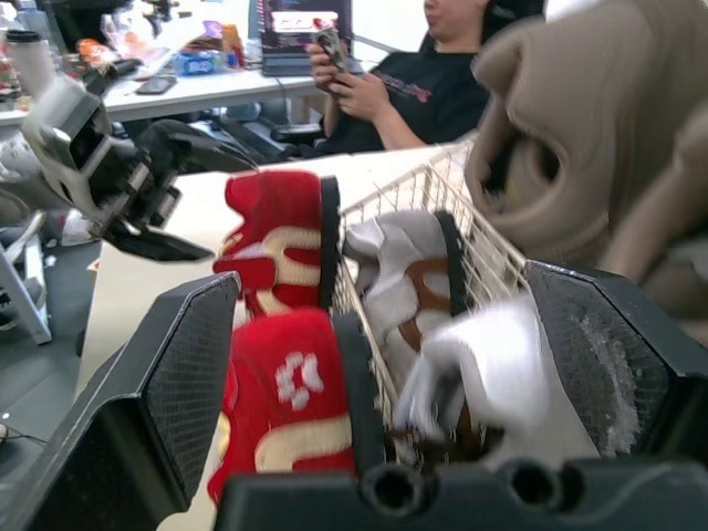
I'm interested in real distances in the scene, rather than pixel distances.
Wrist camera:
[request] What's the distance between point [181, 74] and point [23, 158]?
[reply] 45.6 in
[request] Please compute the straight-line distance between point [604, 331] and point [197, 148].
[reply] 12.0 in
[request] Check whether point [177, 93] lies at a greater depth than point [197, 148].
[reply] yes
[request] how far is it point [177, 93] to point [377, 486]
[reply] 52.0 in
[request] What distance is point [498, 246] from the camera at?
[reply] 8.6 in
[request] What's the depth to point [181, 74]?
[reply] 51.4 in
